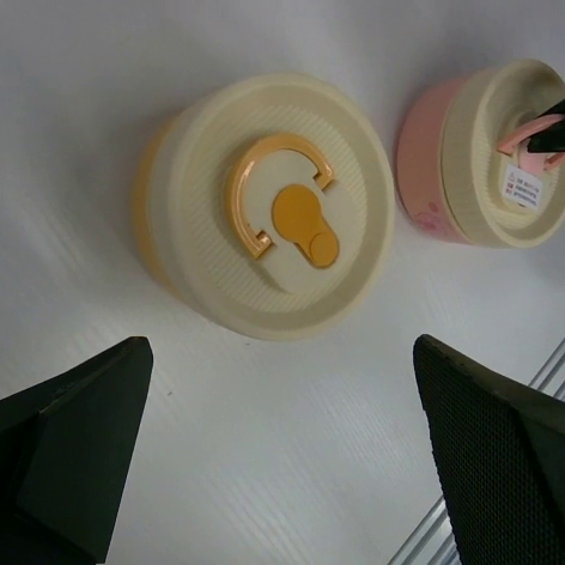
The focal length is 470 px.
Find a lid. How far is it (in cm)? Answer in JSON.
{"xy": [273, 214], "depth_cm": 19.8}
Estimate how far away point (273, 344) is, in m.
0.287
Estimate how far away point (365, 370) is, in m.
0.333
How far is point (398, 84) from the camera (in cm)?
30.9
